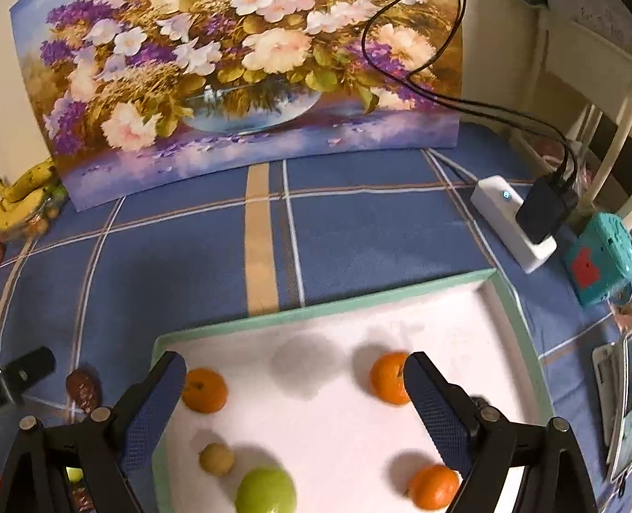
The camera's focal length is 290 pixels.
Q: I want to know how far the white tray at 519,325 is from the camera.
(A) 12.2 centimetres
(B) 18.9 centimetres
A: B
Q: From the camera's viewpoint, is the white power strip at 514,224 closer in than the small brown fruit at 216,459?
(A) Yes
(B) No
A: B
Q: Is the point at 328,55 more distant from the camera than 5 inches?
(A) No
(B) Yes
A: B
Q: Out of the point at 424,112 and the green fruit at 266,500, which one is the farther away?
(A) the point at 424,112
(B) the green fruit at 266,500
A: A
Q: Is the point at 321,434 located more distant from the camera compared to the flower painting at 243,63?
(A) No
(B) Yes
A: A
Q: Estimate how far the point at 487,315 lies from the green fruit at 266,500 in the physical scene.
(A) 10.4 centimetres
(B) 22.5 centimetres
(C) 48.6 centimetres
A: B
